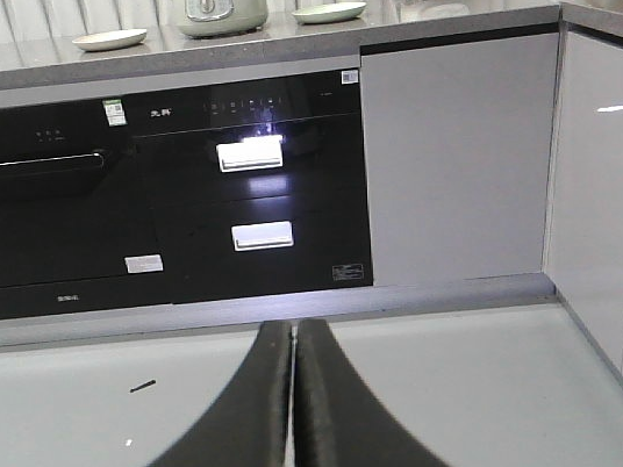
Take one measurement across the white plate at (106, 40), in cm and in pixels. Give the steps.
True size ≈ 17.5 cm
Endpoints: (76, 45), (145, 35)
Size in pixels = √((145 − 76)² + (45 − 35)²) = 70 px
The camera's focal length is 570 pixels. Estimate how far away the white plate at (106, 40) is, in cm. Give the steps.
Depth = focal length × true size / size in pixels = 570 × 17.5 / 70 = 142.5 cm
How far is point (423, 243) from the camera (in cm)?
158.4
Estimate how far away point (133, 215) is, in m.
1.558
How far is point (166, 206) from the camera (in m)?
1.547
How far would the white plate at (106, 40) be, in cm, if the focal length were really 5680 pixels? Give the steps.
Depth = focal length × true size / size in pixels = 5680 × 17.5 / 70 = 1420.0 cm
